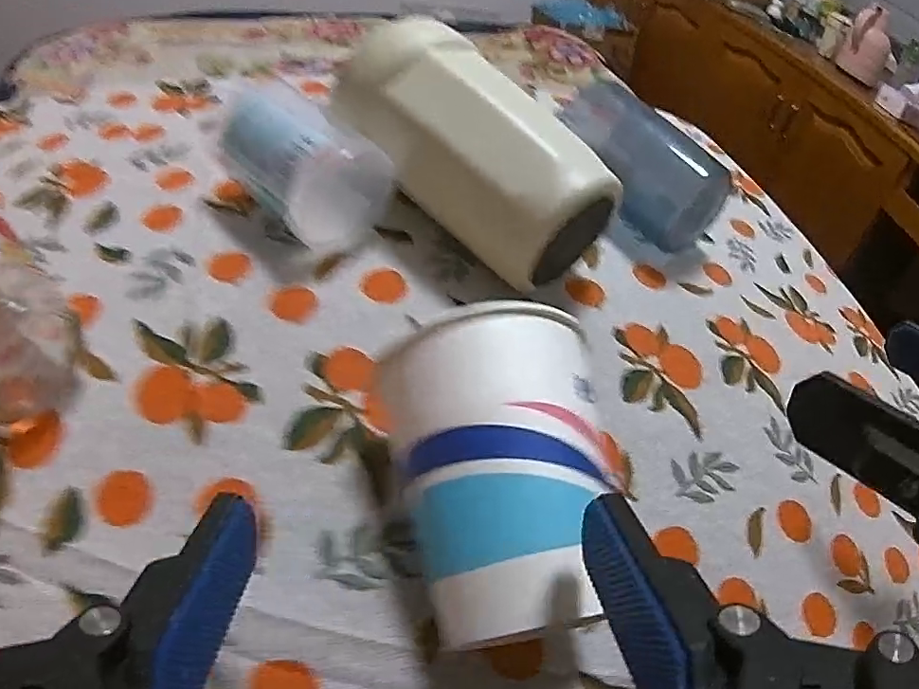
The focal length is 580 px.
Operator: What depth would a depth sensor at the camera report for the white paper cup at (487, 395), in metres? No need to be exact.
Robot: 0.14
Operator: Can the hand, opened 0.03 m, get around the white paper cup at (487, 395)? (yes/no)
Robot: No.
